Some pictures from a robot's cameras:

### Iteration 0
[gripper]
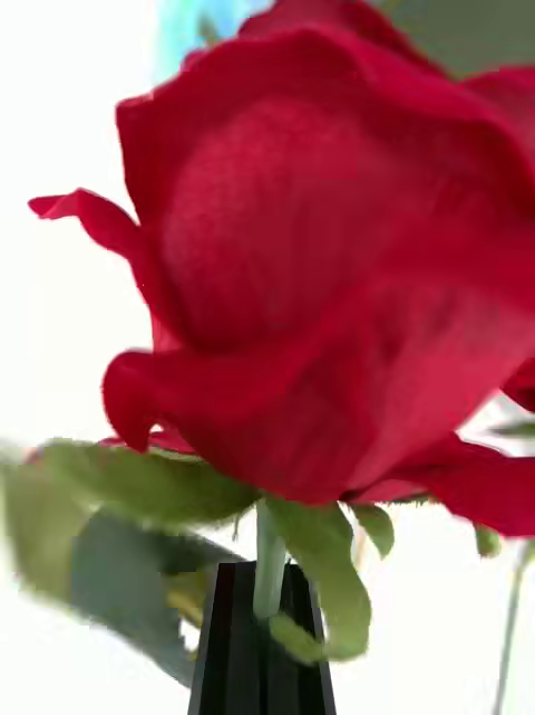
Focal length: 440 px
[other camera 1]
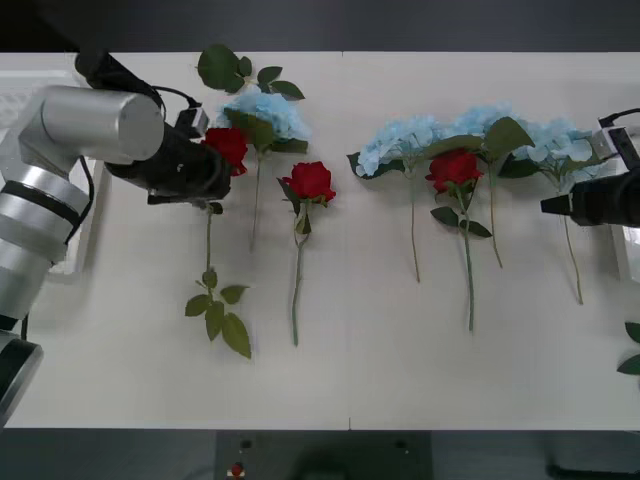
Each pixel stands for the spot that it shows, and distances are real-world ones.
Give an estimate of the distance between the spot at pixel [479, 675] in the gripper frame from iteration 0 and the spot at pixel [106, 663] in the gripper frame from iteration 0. Roughly 186 mm.
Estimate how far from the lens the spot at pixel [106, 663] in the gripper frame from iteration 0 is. Roughly 168 mm.

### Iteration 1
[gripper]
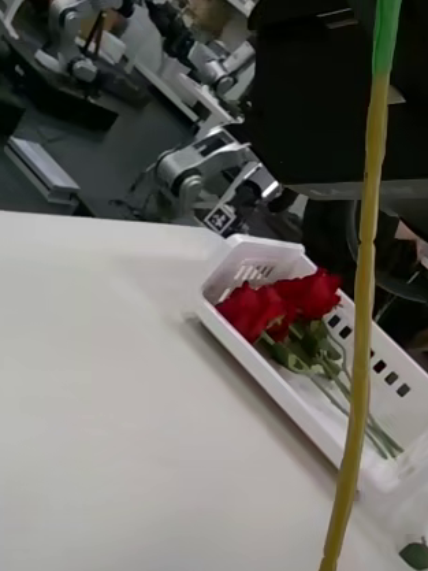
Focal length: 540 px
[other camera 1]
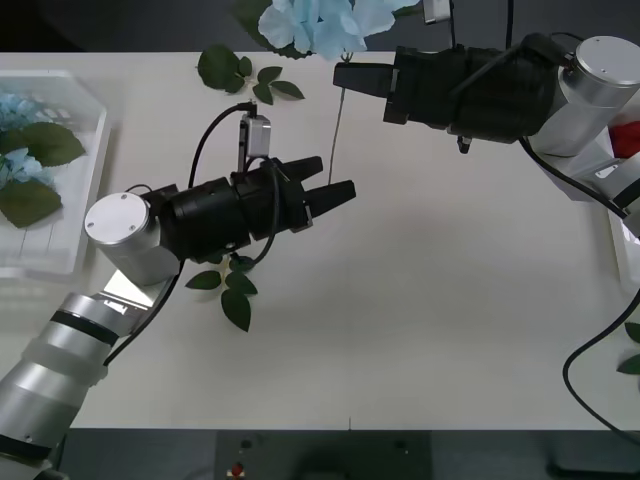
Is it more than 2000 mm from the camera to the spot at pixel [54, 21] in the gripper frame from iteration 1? Yes.
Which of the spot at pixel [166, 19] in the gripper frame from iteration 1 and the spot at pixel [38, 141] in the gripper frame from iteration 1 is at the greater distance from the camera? The spot at pixel [38, 141] in the gripper frame from iteration 1.
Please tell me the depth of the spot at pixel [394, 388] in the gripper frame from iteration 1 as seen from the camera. Roughly 793 mm.
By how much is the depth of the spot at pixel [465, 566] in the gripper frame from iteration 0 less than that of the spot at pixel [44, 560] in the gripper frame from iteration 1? 101 mm.
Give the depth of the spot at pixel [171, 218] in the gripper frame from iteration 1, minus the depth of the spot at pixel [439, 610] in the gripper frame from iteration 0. 2074 mm.
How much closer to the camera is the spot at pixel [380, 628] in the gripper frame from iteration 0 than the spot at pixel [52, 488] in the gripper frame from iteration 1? 152 mm.
